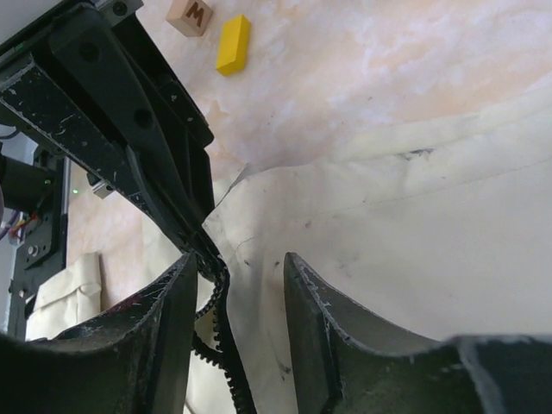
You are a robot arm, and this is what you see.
> what depth is the spot at <236, 135> at
Roughly is fine. Write numbers in words.
Three hundred eleven millimetres
> Please determine whether the spot at <20, 62> is closer to the camera than the spot at <399, 223>. Write 1 for yes and 0 for no.
1
> depth from camera for the spot at <251, 267>
Roughly is fine. Write numbers in words.
Two hundred thirty-three millimetres
> The spot at <145, 300> — depth? Roughly is fine. Write numbers in words.
Ninety-two millimetres
